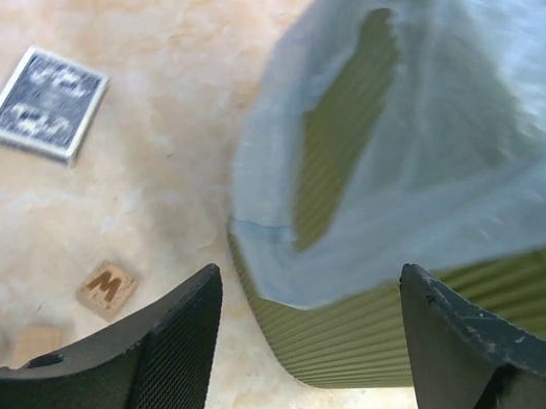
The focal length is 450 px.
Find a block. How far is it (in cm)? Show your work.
Location: (106, 289)
Edge pixels: (91, 309), (120, 270)
Size in pixels = sqrt((120 - 91)**2 + (309 - 270)**2) = 49 px
Real size ~ 3.3 cm
Depth = focal length * real size / size in pixels = 450 * 3.3 / 49 = 30.3 cm
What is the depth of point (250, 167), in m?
0.21
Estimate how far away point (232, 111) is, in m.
0.46
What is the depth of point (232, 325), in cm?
37.3
